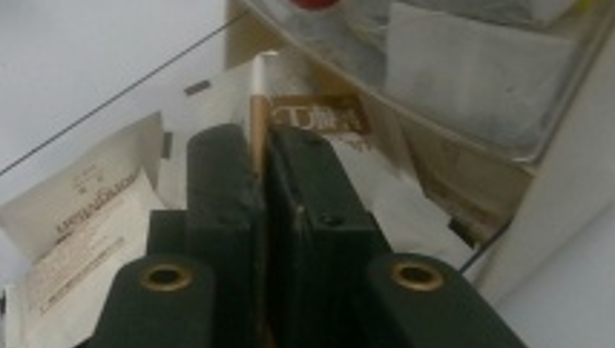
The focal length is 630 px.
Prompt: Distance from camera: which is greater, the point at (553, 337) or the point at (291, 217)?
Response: point at (553, 337)

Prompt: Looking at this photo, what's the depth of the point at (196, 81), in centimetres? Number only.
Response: 22.6

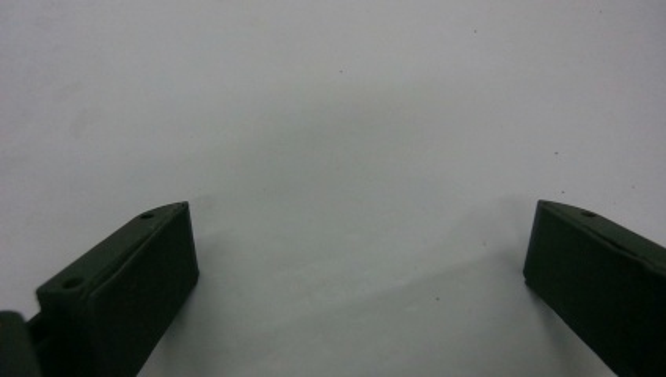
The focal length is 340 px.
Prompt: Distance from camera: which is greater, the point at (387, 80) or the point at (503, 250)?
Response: point at (387, 80)

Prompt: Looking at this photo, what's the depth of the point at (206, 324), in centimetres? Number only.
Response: 11.5

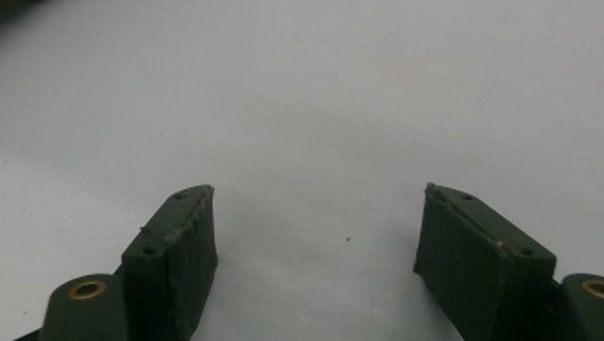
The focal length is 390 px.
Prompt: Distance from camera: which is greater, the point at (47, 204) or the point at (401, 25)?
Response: point at (401, 25)

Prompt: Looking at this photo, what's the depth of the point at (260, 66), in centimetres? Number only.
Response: 14.7

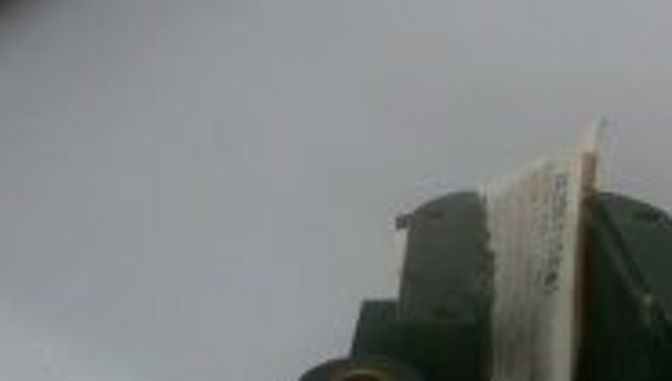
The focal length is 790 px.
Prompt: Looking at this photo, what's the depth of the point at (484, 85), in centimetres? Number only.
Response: 16.7

